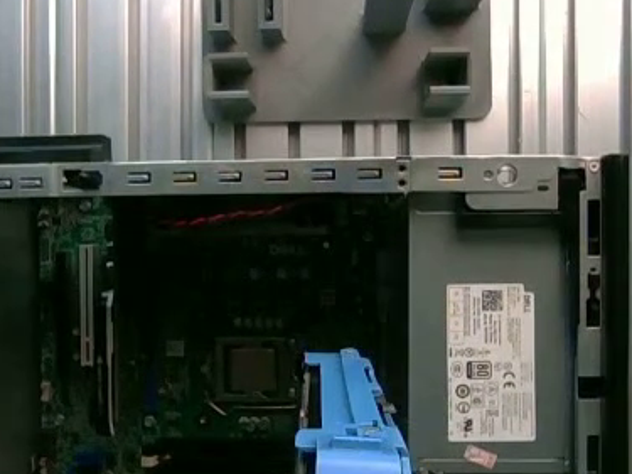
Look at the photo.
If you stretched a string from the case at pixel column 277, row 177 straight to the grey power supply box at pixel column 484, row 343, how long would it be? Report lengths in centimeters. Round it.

About 13 centimeters, straight-line.

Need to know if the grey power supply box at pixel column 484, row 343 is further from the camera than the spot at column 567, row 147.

no

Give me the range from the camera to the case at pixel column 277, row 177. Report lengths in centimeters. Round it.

It's about 32 centimeters away.

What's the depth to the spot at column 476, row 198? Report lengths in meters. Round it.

Somewhere near 0.32 meters.

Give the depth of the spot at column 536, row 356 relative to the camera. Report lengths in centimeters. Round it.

It's roughly 32 centimeters from the lens.

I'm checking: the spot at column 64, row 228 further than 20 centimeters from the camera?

yes

